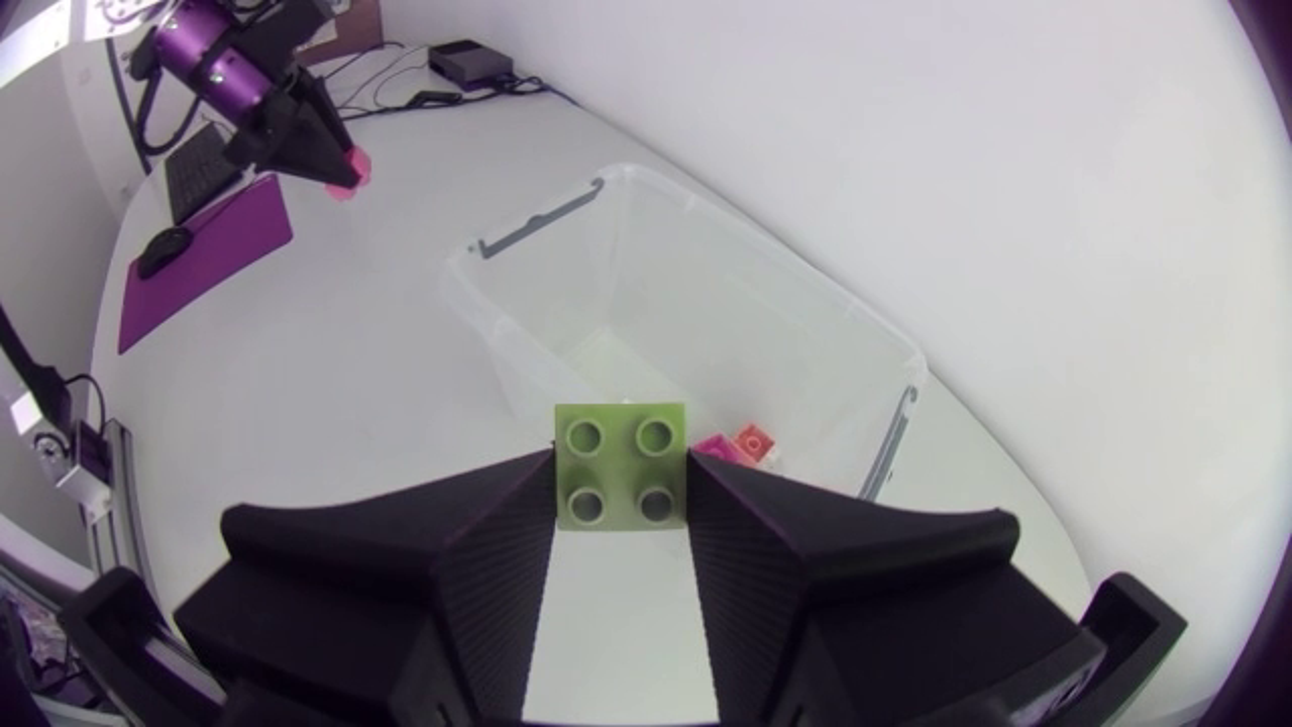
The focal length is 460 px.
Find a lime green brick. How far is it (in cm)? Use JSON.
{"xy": [620, 469], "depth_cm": 10.2}
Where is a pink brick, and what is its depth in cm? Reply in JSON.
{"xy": [751, 443], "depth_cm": 38.6}
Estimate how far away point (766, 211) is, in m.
0.623
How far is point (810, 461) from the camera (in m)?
0.366
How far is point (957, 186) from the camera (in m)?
0.386
